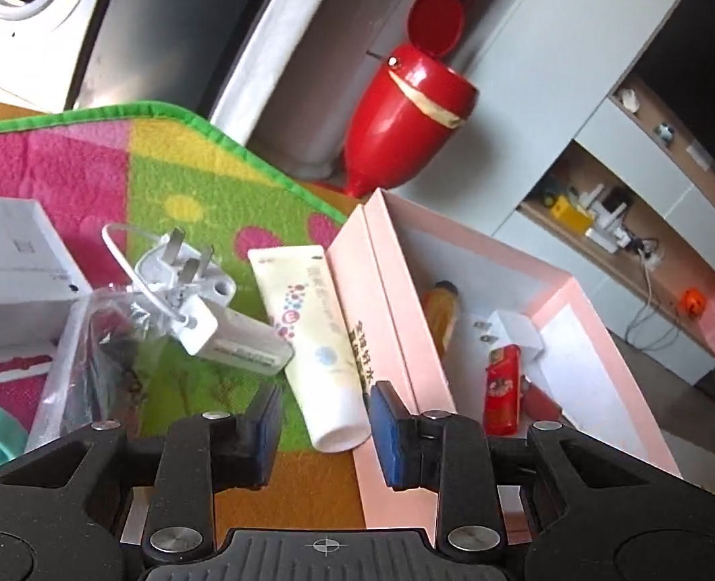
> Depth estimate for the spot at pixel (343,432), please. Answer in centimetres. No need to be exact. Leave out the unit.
22
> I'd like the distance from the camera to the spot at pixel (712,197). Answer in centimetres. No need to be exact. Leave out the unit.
181
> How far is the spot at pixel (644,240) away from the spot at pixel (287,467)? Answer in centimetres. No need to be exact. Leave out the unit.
244
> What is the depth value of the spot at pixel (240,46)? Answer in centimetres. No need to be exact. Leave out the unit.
102
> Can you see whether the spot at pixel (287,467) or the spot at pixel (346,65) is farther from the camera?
spot at pixel (346,65)
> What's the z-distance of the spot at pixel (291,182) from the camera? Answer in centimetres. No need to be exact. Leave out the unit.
36
